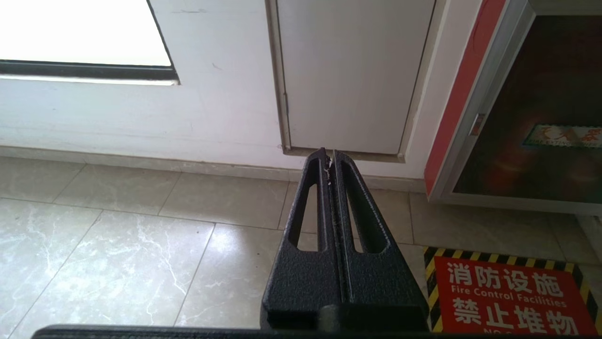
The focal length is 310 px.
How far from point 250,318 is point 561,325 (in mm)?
1083

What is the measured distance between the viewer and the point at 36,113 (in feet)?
4.927

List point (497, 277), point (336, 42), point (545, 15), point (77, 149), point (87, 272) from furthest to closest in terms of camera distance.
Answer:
1. point (77, 149)
2. point (87, 272)
3. point (497, 277)
4. point (336, 42)
5. point (545, 15)

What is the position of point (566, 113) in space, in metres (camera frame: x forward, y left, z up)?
(0.888, -0.788, 0.167)

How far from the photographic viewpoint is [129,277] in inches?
49.68

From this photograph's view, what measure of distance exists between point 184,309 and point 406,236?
0.942 m

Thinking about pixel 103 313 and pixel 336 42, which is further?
pixel 103 313

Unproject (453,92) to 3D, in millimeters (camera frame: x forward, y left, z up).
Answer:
(1045, -534, 267)

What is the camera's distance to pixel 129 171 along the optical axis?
165.7 cm

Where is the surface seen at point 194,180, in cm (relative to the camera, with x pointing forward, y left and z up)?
(158.5, 53.5, -4.6)

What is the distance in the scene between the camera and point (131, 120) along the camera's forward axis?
1431mm

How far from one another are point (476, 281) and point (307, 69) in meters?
1.030

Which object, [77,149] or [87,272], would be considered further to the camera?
[77,149]

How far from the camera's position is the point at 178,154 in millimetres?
1549

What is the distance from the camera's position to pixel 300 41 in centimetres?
107.1

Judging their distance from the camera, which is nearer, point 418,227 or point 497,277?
point 497,277

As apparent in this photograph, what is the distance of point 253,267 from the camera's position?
125.4cm

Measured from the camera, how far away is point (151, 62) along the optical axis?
1.271 metres

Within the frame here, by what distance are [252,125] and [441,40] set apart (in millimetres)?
785

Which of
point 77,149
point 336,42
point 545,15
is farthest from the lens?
point 77,149

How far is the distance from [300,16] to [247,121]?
488 millimetres

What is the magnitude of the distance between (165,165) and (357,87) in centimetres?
106.5

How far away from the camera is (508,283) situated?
3.763 feet
